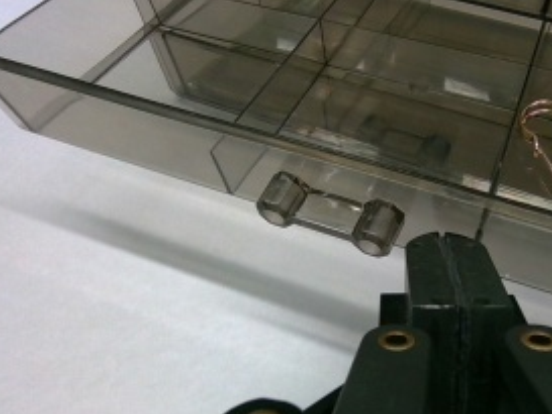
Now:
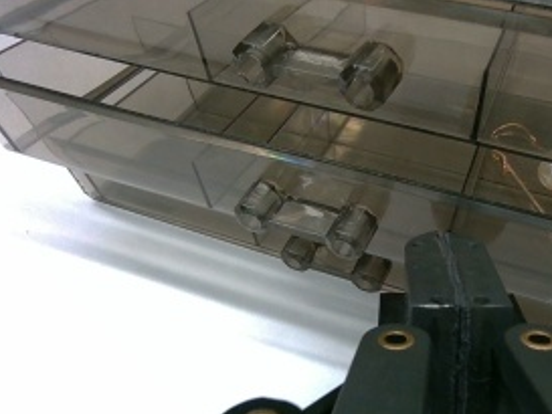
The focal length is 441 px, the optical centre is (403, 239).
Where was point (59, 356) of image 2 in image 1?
[161, 215]
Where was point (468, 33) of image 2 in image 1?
out of view
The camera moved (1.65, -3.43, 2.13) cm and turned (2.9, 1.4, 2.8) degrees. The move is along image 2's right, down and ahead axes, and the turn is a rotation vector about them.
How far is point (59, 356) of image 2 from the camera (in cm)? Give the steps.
Same point in image 1: (161, 215)
Lens distortion: small
Corrected for the turn = (161, 215) rotated by (-2.9, -1.4, -2.8) degrees = (147, 249)
Shift in y = 249 - 356 = -107 px
Pixels from centre = 249 - 239 = 10 px
Depth = (focal length * move down - pixels from centre * move ahead) / shift = (441 * (-3.43) - 10 * 2.13) / (-107) = (-1512.63 - 21.3) / (-107) = -1533.93 / (-107) = 14.3 cm
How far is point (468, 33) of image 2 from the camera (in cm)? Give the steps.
Same point in image 1: out of view, so can't triangulate
Depth ~ 8.6 cm
